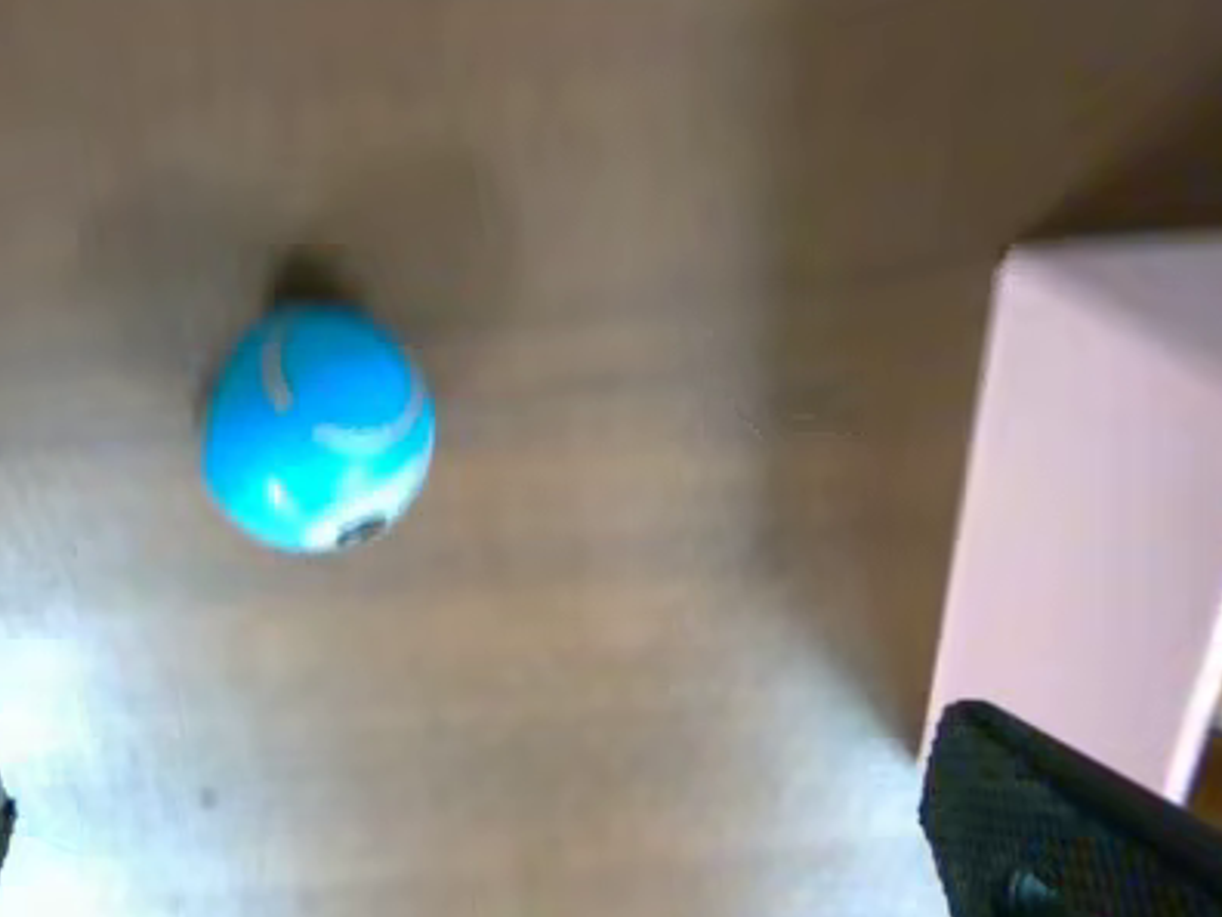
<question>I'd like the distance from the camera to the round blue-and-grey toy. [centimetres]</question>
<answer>Roughly 22.8cm.</answer>
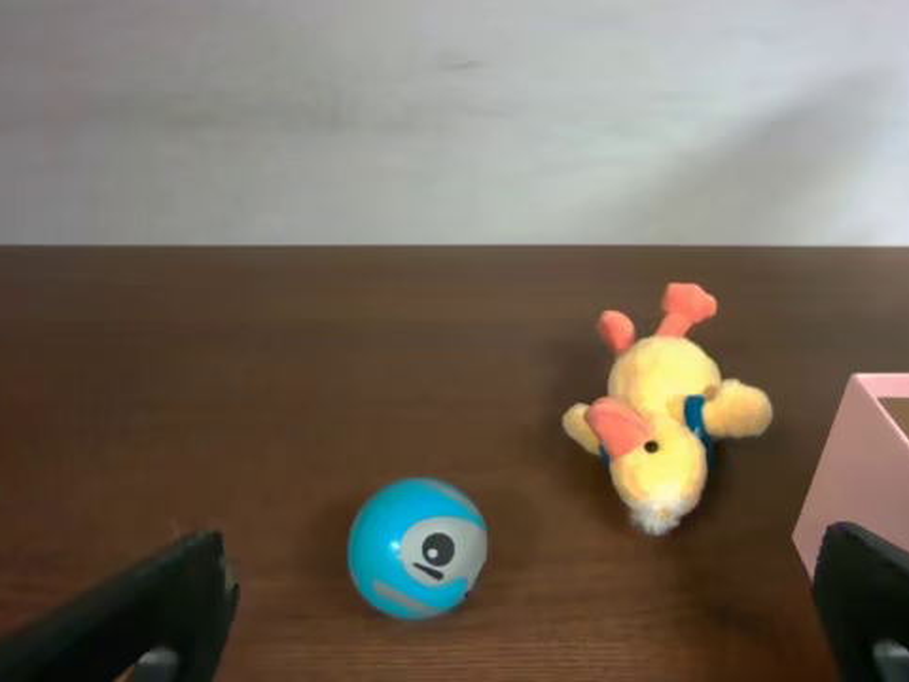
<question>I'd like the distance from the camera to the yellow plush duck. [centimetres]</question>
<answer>Roughly 32.7cm.</answer>
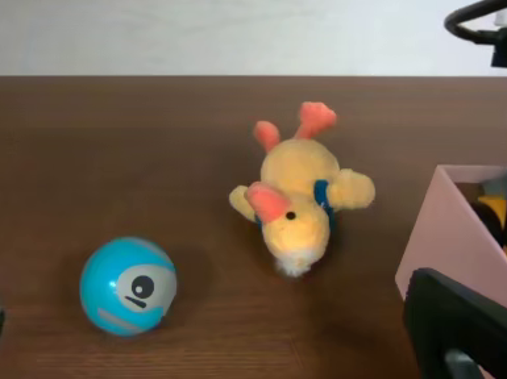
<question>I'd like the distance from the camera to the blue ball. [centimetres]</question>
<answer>Roughly 24.0cm.</answer>
